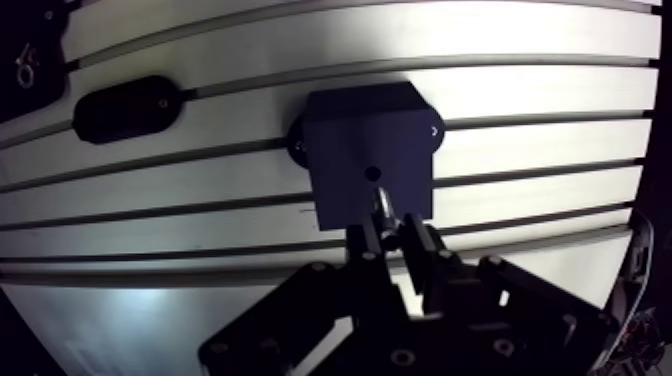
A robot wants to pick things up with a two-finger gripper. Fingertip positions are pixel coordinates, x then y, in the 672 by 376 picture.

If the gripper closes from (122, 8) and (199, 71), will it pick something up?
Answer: No

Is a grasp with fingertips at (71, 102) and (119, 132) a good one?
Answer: No

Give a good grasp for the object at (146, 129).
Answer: [[116, 71], [137, 146]]

